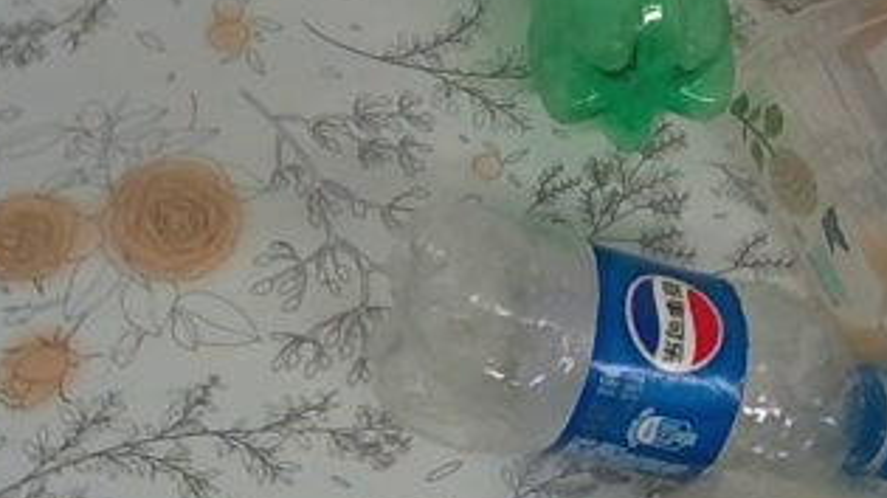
Ranking the blue label seen at (657, 406) and the green bottle seen at (632, 46) by distance from the camera, which comes out farther?
A) the green bottle
B) the blue label
Answer: A)
1.9 centimetres of clearance, enough for the blue label seen at (657, 406)?
A) No
B) Yes
Answer: A)
